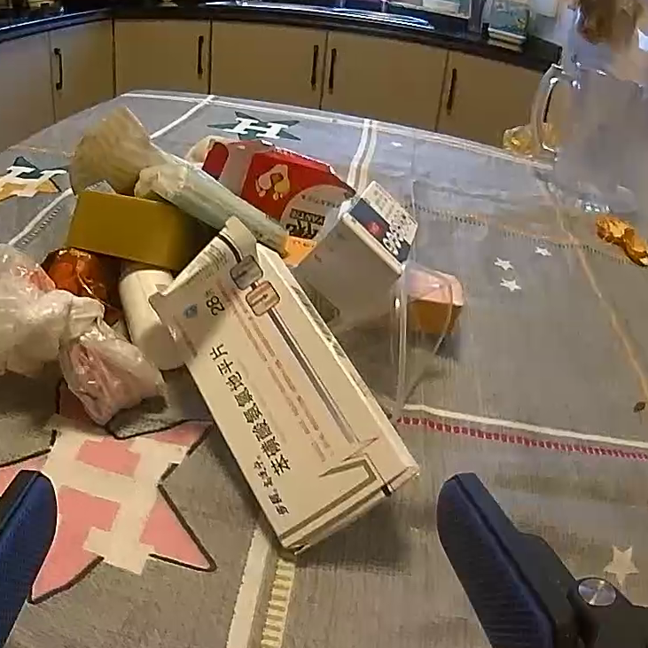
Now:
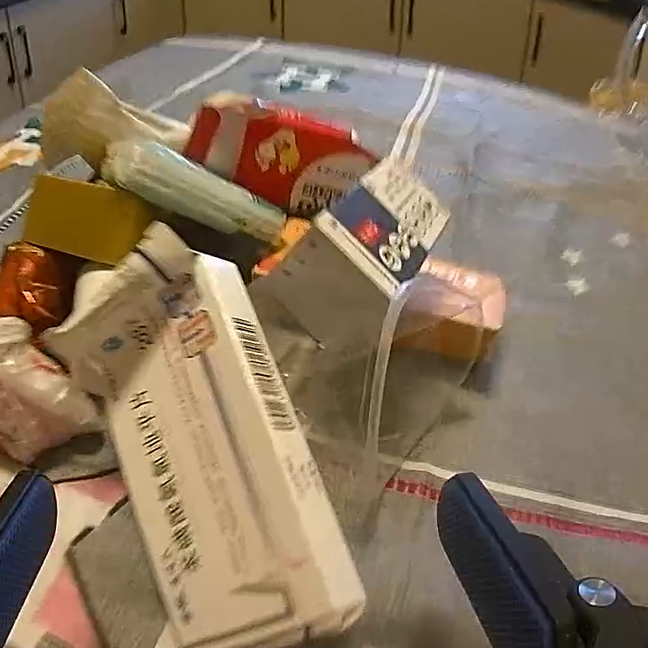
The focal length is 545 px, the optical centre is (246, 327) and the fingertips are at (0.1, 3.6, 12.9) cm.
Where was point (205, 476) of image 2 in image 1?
[285, 397]
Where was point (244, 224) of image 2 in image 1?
[259, 235]
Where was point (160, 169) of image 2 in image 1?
[200, 187]
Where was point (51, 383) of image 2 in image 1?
[129, 350]
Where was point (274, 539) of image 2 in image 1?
[349, 430]
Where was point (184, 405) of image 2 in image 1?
[259, 350]
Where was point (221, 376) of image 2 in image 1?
[288, 325]
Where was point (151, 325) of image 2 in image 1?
[222, 295]
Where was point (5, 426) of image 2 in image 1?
[92, 387]
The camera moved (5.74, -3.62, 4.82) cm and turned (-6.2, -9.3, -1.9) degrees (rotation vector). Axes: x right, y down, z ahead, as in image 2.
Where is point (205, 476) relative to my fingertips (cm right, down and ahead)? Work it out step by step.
In image 1: (285, 397)
Lens distortion: small
Corrected for the turn = (285, 397) rotated by (6.2, 9.3, 1.9) degrees = (374, 341)
Parallax in x = 374 - 205 = 169 px
Pixels from centre = 374 - 246 = 128 px
Depth = (focal length · move right - pixels from centre · move ahead) / parallax = (545 · 5.74 - 128 · 4.82) / 169 = (3128.3 - 616.96) / 169 = 2511.34 / 169 = 14.9 cm
Right of the camera = (x - centre x) · depth / focal length = (205 - 246) · 14.9 / 545 = -1.1 cm
Down from the camera = (y - centre y) · depth / focal length = (476 - 327) · 14.9 / 545 = 4.1 cm
From the fingertips = (right, down, depth) - fingertips = (-1.1, 4.1, 14.9) - (0.1, 3.6, 12.9) = (-1.2, 0.5, 2.0) cm
Between the fingers? no
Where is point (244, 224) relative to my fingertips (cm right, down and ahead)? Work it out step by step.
In image 1: (259, 235)
Lens distortion: small
Corrected for the turn = (259, 235) rotated by (6.2, 9.3, 1.9) degrees = (354, 173)
Parallax in x = 354 - 244 = 110 px
Pixels from centre = 354 - 246 = 108 px
Depth = (focal length · move right - pixels from centre · move ahead) / parallax = (545 · 5.74 - 108 · 4.82) / 110 = (3128.3 - 520.56) / 110 = 2607.74 / 110 = 23.7 cm
Right of the camera = (x - centre x) · depth / focal length = (244 - 246) · 23.7 / 545 = -0.1 cm
Down from the camera = (y - centre y) · depth / focal length = (224 - 327) · 23.7 / 545 = -4.5 cm
From the fingertips = (right, down, depth) - fingertips = (-0.1, -4.5, 23.7) - (0.1, 3.6, 12.9) = (-0.2, -8.1, 10.8) cm
Between the fingers? no
